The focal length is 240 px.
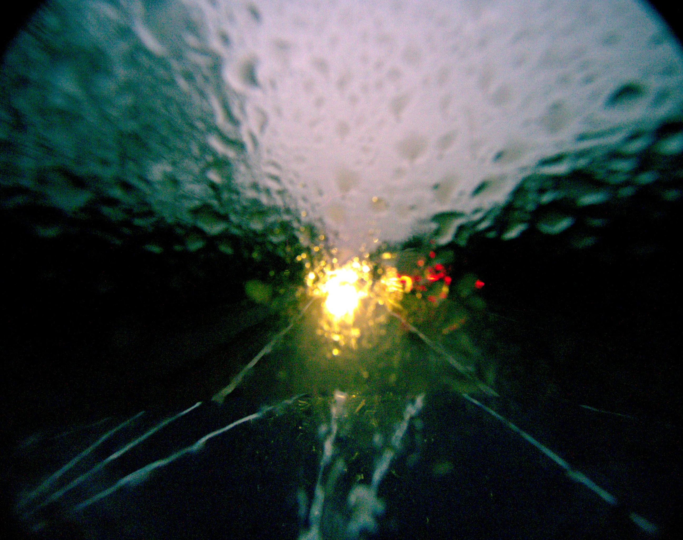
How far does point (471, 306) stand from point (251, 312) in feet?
33.5

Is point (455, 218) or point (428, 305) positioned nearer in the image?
point (428, 305)

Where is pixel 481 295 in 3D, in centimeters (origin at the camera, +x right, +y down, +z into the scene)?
(1164, 195, 2012)

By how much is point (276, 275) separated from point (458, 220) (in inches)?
1121

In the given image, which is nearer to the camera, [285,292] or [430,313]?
[430,313]

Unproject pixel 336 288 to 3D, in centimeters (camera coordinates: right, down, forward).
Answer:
(-64, 158, 2357)

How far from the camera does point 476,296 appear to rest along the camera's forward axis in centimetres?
2034

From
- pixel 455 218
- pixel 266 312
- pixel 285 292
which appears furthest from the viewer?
pixel 455 218

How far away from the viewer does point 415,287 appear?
10037 millimetres

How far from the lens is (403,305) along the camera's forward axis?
434 inches

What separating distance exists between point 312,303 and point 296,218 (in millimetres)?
35907

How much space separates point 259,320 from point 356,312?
148 inches

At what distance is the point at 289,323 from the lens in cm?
793

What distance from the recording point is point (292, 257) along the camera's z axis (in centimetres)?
4519

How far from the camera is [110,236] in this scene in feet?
39.0

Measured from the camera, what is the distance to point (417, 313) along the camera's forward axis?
361 inches

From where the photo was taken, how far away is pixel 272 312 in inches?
426

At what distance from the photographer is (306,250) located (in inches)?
2202

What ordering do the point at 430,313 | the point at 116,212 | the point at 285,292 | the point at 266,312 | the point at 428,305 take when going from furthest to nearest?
the point at 285,292 > the point at 116,212 > the point at 266,312 > the point at 428,305 > the point at 430,313

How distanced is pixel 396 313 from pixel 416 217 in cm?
3692

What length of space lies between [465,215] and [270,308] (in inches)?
1302

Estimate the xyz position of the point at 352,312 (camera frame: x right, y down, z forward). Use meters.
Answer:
(0.38, 1.58, 9.54)

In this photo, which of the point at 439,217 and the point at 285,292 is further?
the point at 439,217
